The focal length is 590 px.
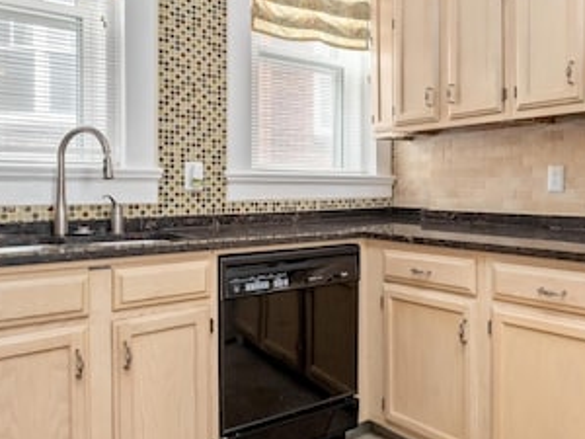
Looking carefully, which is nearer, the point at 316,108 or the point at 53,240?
the point at 53,240

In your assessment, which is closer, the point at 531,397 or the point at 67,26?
the point at 531,397

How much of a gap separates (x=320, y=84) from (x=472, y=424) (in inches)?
74.6

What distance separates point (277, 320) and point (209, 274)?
1.13 ft

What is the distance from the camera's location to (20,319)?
6.10 ft

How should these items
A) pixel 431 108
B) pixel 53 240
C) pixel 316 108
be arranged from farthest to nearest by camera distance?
pixel 316 108
pixel 431 108
pixel 53 240

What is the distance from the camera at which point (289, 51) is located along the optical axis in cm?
307

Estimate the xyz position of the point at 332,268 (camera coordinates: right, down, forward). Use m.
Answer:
(0.18, 0.20, 2.48)

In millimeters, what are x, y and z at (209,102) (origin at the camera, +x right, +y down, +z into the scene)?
(-366, -540, 2750)

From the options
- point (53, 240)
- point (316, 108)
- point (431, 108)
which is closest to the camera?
point (53, 240)

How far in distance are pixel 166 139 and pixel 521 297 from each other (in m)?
1.59

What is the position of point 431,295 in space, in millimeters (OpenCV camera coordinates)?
(563, 300, 2337)

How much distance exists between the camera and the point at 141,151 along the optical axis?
2.56 meters

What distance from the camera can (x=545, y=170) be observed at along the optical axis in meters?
2.55

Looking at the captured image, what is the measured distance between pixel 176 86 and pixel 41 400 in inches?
53.4

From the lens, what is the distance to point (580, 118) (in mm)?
2339

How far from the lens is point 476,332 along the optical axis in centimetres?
216

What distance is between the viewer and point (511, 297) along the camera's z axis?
2006mm

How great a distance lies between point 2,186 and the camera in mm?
2293

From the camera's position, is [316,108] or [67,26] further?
[316,108]

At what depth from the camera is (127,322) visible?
6.72 feet

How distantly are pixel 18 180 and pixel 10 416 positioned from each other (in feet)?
2.85

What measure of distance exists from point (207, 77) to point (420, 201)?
135 centimetres
